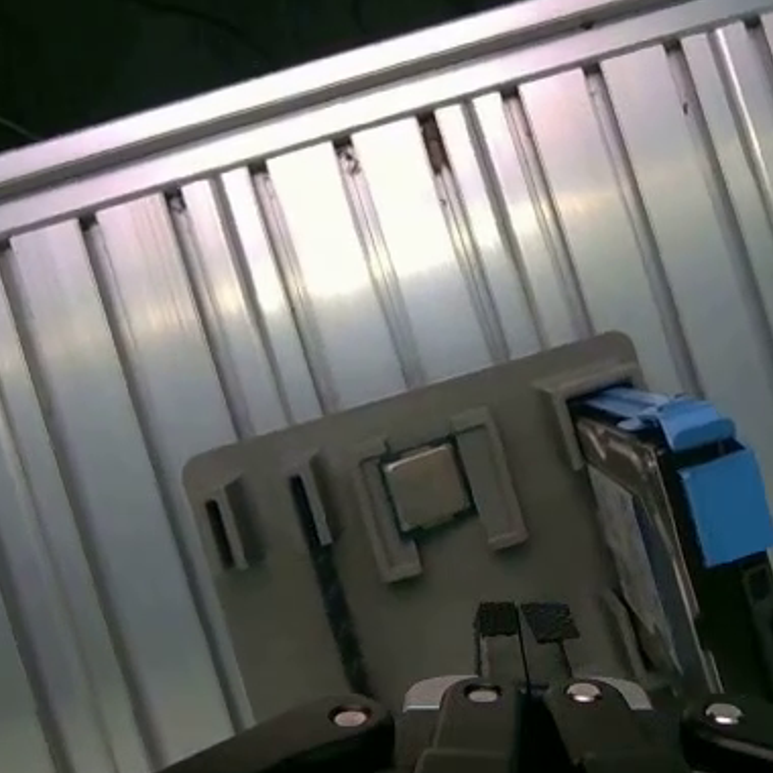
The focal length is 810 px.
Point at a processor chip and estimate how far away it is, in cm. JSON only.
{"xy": [426, 487], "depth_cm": 34.8}
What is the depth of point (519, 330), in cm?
36.8
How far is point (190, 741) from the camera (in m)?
0.358
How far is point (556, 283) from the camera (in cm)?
37.0
